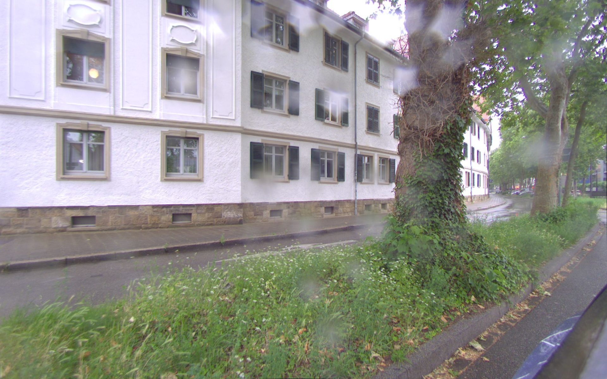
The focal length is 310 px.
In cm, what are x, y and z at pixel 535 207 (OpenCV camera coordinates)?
(795, 71, 1059)

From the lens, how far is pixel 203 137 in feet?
40.0

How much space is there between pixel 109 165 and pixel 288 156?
23.4 ft

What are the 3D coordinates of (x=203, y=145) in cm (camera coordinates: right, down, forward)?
(-374, -152, 1219)

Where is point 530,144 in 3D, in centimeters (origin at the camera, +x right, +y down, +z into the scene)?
(3307, -570, 4480)

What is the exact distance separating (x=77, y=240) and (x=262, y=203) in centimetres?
668

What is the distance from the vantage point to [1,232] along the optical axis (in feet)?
31.7

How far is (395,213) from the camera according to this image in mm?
5021

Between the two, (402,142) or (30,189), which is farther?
(30,189)

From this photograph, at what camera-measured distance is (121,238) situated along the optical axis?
9.33 metres

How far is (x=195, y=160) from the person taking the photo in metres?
12.6

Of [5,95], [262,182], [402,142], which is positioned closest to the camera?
[402,142]

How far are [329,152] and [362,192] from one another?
3.10m

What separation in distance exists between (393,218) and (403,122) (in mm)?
1601

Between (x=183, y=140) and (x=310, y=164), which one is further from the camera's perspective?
(x=310, y=164)

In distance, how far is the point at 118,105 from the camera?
36.2ft

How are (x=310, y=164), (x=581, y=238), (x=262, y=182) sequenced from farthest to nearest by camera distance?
(x=310, y=164), (x=262, y=182), (x=581, y=238)

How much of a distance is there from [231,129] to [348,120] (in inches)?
285

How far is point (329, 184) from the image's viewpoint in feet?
53.5

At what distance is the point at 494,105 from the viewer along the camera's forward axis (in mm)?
16026

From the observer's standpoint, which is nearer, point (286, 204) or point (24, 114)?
point (24, 114)

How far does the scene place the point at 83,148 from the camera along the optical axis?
10788mm

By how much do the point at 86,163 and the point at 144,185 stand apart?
1959mm
